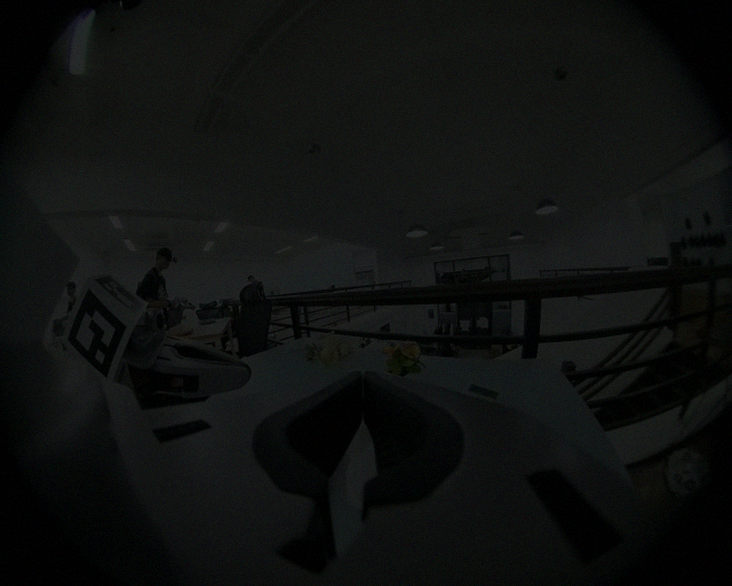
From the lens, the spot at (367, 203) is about 418 cm away.
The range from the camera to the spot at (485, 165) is 263 cm.
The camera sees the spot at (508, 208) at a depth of 394 cm.
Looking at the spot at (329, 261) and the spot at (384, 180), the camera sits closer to the spot at (384, 180).
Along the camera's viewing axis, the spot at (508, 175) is 276 cm out.
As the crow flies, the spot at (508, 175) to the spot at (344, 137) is 353 cm.
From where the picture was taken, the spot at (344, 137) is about 219 cm away.
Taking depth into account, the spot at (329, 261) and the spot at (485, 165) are 511 cm apart.
